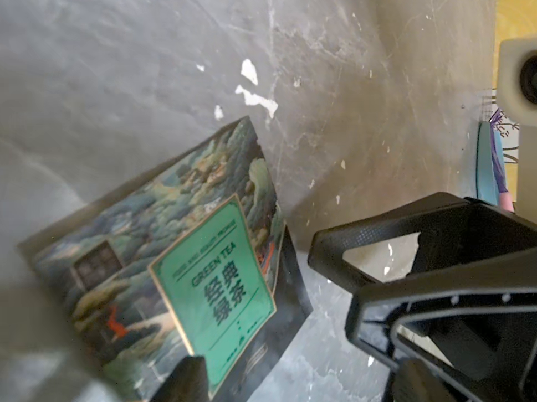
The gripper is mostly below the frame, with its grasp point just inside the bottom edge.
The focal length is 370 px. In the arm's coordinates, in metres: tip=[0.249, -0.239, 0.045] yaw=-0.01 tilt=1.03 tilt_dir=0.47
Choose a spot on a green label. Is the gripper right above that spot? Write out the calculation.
Green label: at (209, 278)
Going straight down, the gripper lands at: (191, 334)
Offset right in the picture: about 0.008 m
Offset up in the picture: about 0.014 m
Picture right, in the arm's axes = (cos(yaw), sin(yaw)) = (cos(-0.01), sin(-0.01)) = (1.000, -0.010)
Picture up, in the arm's axes = (-sin(yaw), cos(yaw)) = (0.010, 1.000)
Move = offset right * picture right + offset up * picture up = 0.008 * (1.000, -0.010) + 0.014 * (0.010, 1.000) = (0.008, 0.014) m
Goal = tip + move = (0.249, -0.239) + (0.008, 0.014) = (0.257, -0.225) m
Distance to move = sqrt(0.008^2 + 0.014^2) = 0.016 m
Lined up (within 0.02 m)? 0.016 < 0.02, so yes
